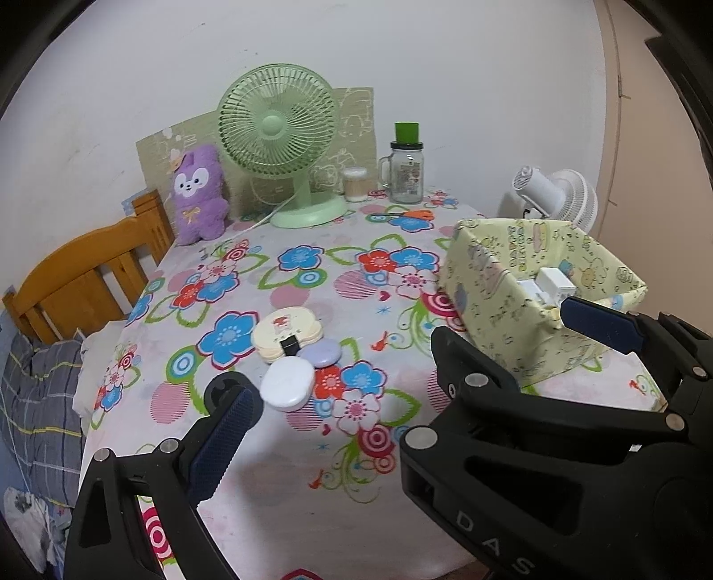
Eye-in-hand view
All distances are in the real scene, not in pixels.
dist the spot at (523,222) to the spot at (174,163) = 70 cm
the spot at (189,317) camera distance = 33 cm
which nearer the spot at (451,336) vs the spot at (523,222) = The spot at (451,336)
the spot at (556,277) depth = 29 cm
